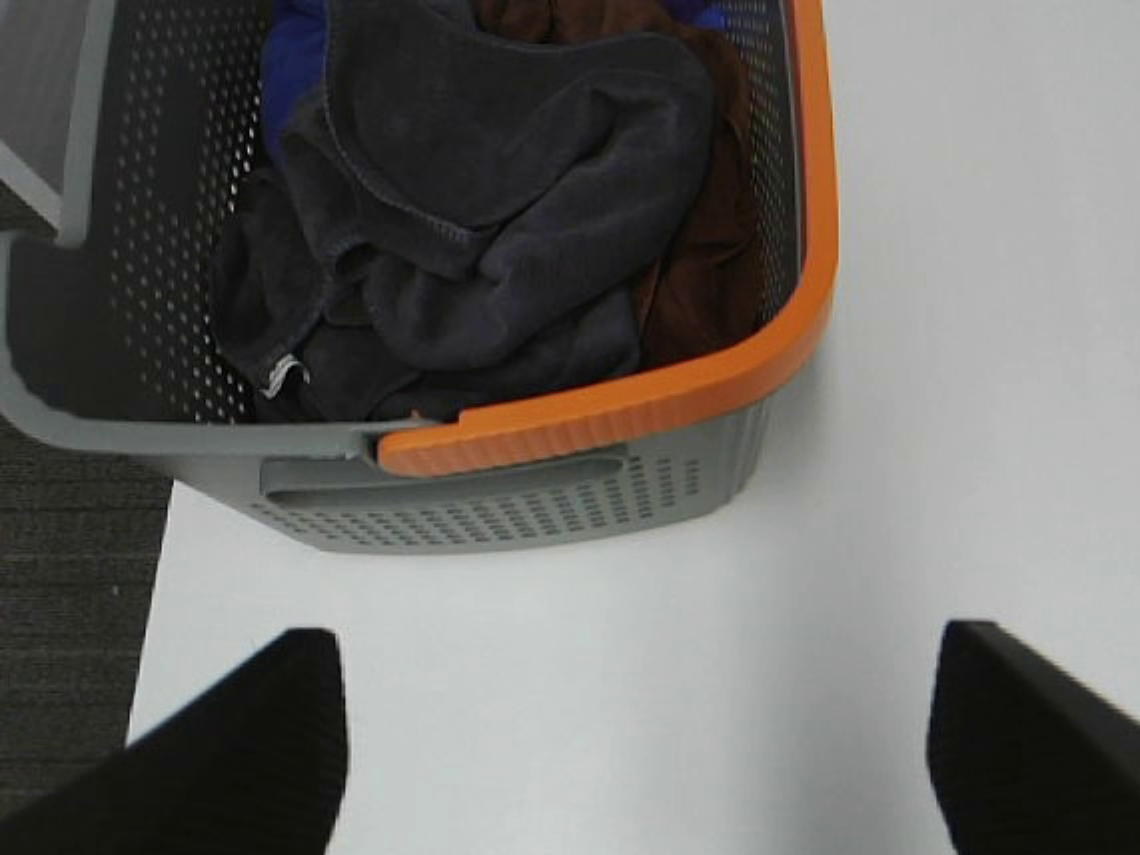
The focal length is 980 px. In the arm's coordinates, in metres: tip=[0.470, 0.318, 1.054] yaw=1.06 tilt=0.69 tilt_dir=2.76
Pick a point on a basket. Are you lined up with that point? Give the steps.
Basket: pixel (112, 368)
Going straight down, the gripper lands at: (691, 743)
Error right in the image ≈ -0.204 m
Error up in the image ≈ 0.124 m
Image right, in the arm's axes = (cos(yaw), sin(yaw)) = (cos(1.06), sin(1.06)) = (0.489, 0.872)
Image up, in the arm's axes = (-sin(yaw), cos(yaw)) = (-0.872, 0.489)
Move = error right · image right + error up · image up = -0.204 · (0.489, 0.872) + 0.124 · (-0.872, 0.489) = (-0.208, -0.117) m
Goal = tip + move = (0.470, 0.318) + (-0.208, -0.117) = (0.262, 0.201) m
Distance to move = √((-0.208)² + (-0.117)²) = 0.239 m
Lined up (within 0.02 m)? 0.239 ≥ 0.02, so no
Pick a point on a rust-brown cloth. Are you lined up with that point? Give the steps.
Rust-brown cloth: pixel (699, 298)
Going straight down, the gripper lands at: (691, 743)
Error right in the image ≈ 0.006 m
Error up in the image ≈ 0.179 m
Image right, in the arm's axes = (cos(yaw), sin(yaw)) = (cos(1.06), sin(1.06)) = (0.489, 0.872)
Image up, in the arm's axes = (-sin(yaw), cos(yaw)) = (-0.872, 0.489)
Move = error right · image right + error up · image up = 0.006 · (0.489, 0.872) + 0.179 · (-0.872, 0.489) = (-0.153, 0.093) m
Goal = tip + move = (0.470, 0.318) + (-0.153, 0.093) = (0.317, 0.411) m
Distance to move = √((-0.153)² + 0.093²) = 0.179 m
Lined up (within 0.02 m)? 0.179 ≥ 0.02, so no
